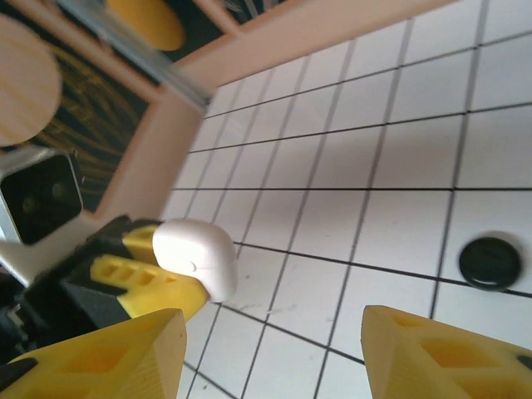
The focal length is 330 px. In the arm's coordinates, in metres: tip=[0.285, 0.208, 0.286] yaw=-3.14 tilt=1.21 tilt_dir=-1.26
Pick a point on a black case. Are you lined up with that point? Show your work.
Black case: at (490, 263)
Where the gripper would land, going straight down: below the picture
Gap right in the picture ≈ 0.045 m
Gap up in the picture ≈ 0.099 m
Picture right, in the arm's axes = (cos(yaw), sin(yaw)) = (cos(-3.14), sin(-3.14)) = (-1.000, -0.002)
Picture up, in the arm's axes = (-sin(yaw), cos(yaw)) = (0.002, -1.000)
Move = gap right * picture right + gap up * picture up = 0.045 * (-1.000, -0.002) + 0.099 * (0.002, -1.000) = (-0.045, -0.099) m
Goal = tip + move = (0.285, 0.208) + (-0.045, -0.099) = (0.240, 0.109) m
Length of the move = sqrt((-0.045)^2 + (-0.099)^2) = 0.109 m
Lined up (within 0.02 m)? 0.109 >= 0.02, so no
